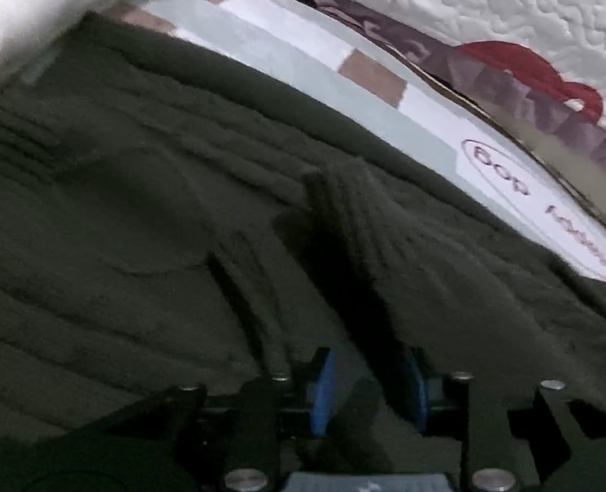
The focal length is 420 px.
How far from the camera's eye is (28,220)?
18.1 centimetres

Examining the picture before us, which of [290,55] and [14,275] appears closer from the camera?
[14,275]

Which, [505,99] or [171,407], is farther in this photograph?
[505,99]

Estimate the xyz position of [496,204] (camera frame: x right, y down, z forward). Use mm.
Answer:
(185, -42, 374)

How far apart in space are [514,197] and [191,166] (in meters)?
0.33

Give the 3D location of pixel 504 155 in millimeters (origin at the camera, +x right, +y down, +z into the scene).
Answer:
(227, -108, 434)

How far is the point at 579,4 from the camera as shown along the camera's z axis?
0.31 metres

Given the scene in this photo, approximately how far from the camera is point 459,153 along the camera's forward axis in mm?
390

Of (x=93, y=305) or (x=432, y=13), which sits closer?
(x=93, y=305)

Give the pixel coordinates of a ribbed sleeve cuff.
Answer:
[357, 205]

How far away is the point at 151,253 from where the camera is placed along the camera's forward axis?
202 mm

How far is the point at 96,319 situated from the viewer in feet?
0.56

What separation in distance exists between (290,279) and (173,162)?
95 millimetres

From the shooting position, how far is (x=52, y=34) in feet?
0.75

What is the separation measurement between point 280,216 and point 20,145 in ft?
0.53

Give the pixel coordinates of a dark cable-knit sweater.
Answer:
(137, 250)

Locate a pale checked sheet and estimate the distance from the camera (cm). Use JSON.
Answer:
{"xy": [498, 171], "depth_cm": 40.8}

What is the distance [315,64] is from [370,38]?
121mm

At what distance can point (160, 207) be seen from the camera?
0.692 feet

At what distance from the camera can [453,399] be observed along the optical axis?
0.09 metres
